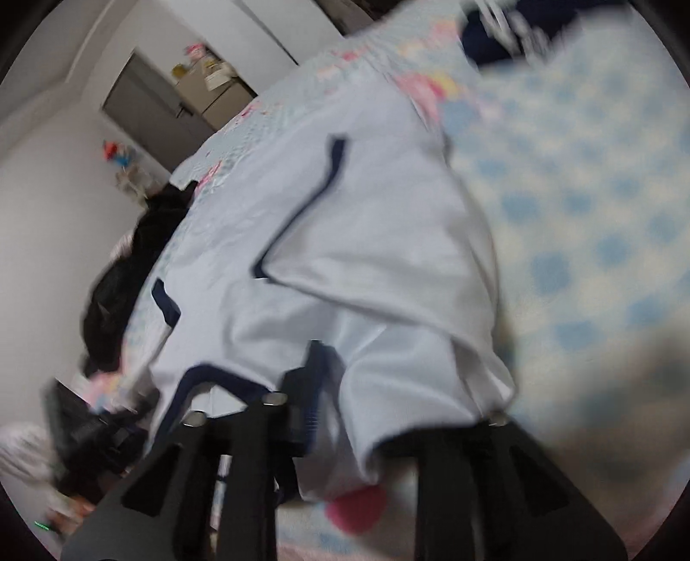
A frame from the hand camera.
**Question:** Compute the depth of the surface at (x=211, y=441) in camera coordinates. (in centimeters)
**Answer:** about 6.6 centimeters

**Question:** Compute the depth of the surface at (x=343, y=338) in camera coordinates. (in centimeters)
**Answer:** about 11.6 centimeters

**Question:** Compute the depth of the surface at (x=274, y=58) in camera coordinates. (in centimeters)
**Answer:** about 134.9 centimeters

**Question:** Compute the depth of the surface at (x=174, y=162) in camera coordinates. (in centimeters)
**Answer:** about 236.7 centimeters

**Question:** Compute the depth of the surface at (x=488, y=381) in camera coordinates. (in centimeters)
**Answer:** about 7.7 centimeters

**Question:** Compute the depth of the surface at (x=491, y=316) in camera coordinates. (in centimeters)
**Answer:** about 8.7 centimeters

